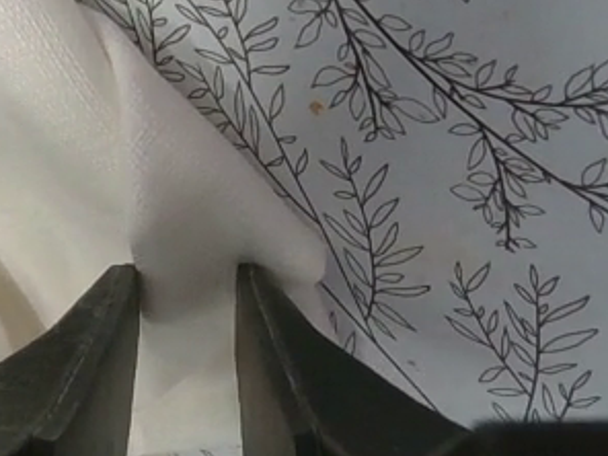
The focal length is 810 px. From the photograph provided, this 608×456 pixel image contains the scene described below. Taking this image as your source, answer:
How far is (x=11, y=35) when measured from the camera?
5.17 inches

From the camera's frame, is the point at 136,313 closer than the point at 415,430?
No

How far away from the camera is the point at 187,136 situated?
13.6 cm

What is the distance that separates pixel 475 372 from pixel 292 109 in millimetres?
58

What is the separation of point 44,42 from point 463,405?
101mm

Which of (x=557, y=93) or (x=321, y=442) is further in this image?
(x=557, y=93)

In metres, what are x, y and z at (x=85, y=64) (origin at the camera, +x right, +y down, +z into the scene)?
(-0.037, -0.028, 0.132)

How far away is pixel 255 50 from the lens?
0.130 meters

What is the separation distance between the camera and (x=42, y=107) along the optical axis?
13.7 cm

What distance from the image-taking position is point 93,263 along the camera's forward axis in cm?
16.4

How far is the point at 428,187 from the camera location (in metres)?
0.132

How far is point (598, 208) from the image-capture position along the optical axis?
123 millimetres

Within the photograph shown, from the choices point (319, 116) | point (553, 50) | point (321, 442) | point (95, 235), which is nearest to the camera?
point (321, 442)

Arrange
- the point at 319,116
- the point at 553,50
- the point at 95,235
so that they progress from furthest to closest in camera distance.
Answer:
1. the point at 95,235
2. the point at 319,116
3. the point at 553,50

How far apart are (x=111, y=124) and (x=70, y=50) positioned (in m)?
0.014

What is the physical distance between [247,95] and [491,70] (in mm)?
40

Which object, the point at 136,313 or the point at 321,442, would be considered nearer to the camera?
the point at 321,442

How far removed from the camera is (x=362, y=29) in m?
0.121

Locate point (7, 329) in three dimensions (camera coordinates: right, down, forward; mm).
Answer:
(-68, 24, 180)

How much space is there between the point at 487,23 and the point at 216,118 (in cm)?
5.0

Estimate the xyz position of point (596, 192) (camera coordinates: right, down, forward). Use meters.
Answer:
(0.041, -0.005, 0.121)

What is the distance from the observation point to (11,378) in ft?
0.287

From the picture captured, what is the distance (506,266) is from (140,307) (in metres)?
0.069
